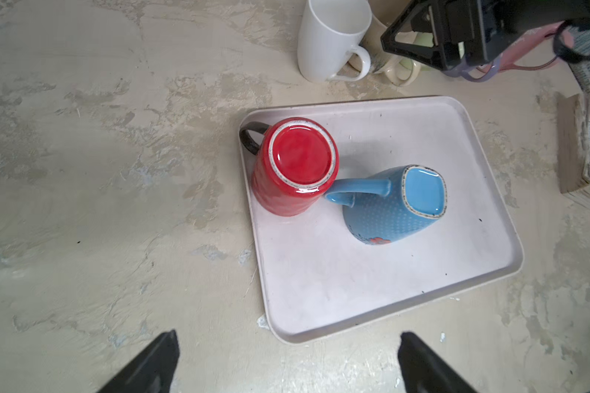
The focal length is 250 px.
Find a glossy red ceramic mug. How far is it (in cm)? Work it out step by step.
Location: (295, 167)
Edge pixels: (255, 160), (336, 175)
Size in the image = √((336 - 255)² + (175 - 160)²) = 82 px
True size ≈ 7.9 cm
Depth = focal length × true size / size in the image = 250 × 7.9 / 82 = 24.1 cm
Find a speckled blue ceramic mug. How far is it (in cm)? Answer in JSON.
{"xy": [395, 204], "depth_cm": 24.4}
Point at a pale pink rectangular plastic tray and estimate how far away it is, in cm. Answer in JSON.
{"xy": [352, 291], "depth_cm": 30.0}
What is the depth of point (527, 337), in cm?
33.8
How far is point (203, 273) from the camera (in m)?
0.275
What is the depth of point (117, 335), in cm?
24.8
